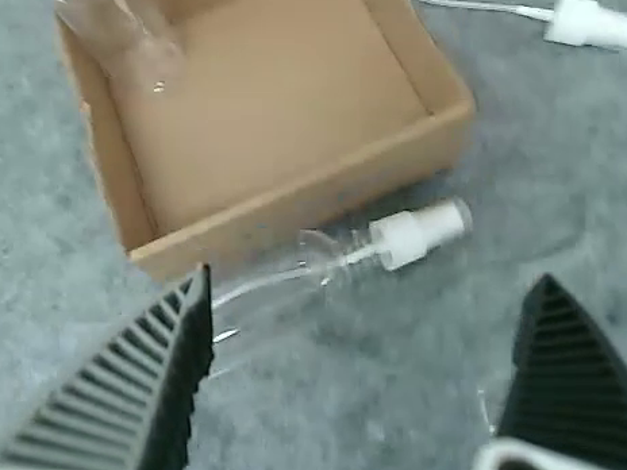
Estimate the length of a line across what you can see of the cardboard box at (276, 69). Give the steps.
Physical size ≈ 16.1 cm
Endpoints: (92, 152), (411, 9)
Size in pixels = sqrt((411 - 92)^2 + (152 - 9)^2) = 350 px
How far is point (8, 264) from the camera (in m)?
0.321
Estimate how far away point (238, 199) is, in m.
0.310
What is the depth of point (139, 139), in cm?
33.3
